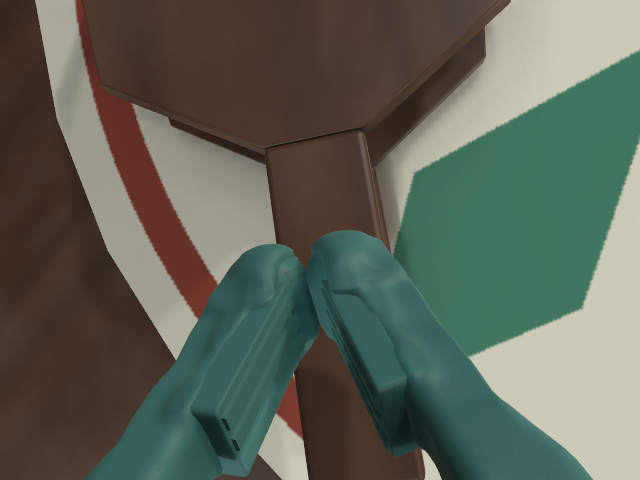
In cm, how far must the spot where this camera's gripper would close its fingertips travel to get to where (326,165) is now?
4.2

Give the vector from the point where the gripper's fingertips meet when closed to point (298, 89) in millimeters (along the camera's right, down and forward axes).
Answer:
(-5, -49, 38)

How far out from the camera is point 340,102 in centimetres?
15.8

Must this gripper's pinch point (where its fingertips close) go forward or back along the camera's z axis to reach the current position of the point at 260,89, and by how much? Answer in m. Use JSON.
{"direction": "forward", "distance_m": 0.040}

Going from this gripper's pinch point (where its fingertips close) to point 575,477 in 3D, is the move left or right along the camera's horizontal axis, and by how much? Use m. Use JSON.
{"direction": "right", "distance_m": 0.030}

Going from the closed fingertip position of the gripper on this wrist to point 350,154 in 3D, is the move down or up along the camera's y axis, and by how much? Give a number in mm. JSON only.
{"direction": "up", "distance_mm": 31}

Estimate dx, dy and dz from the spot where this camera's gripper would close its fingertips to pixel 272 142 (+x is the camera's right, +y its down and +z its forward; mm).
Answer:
(-12, -35, 36)

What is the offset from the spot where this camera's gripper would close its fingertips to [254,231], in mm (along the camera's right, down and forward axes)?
(-25, -11, 107)

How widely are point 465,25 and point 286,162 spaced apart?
0.198ft

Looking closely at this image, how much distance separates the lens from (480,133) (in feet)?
0.715

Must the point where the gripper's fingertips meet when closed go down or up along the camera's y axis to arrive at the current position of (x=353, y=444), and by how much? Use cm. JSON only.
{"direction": "down", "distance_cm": 4.1}

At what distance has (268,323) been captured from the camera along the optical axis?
0.336 ft

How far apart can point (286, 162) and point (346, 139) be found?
1.7 cm

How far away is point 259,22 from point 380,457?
0.398ft

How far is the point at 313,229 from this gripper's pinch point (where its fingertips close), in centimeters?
3.1

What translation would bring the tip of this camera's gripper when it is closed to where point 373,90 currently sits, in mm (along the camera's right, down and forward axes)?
(16, -48, 34)

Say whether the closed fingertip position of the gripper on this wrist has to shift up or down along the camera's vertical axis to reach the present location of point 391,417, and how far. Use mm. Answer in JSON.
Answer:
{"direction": "down", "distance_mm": 18}

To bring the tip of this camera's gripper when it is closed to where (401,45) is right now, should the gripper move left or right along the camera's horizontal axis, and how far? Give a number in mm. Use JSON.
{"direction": "right", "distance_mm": 23}

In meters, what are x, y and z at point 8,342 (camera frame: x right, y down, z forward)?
(-0.131, 0.043, 0.245)

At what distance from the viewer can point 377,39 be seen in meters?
0.160
